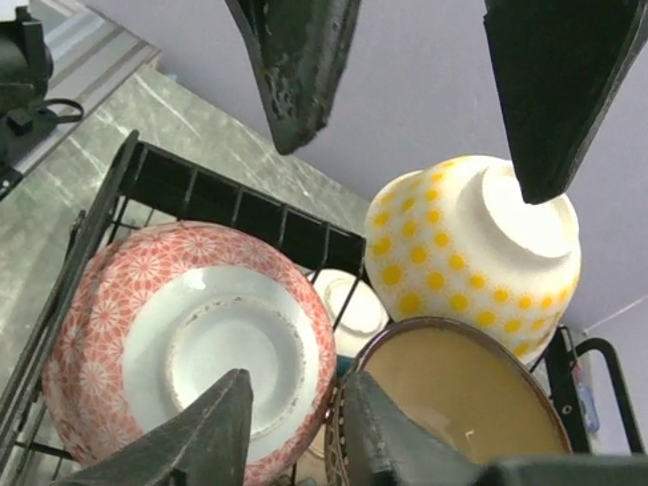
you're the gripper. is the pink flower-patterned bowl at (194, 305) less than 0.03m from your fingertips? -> no
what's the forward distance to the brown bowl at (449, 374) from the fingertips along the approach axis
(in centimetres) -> Estimated 6.6cm.
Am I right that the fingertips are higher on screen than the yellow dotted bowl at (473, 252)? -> No.
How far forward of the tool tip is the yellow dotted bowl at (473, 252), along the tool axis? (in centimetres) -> Roughly 10.5cm.
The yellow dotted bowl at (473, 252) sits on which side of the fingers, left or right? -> Pretty sure it's right.
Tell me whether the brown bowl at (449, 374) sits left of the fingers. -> no
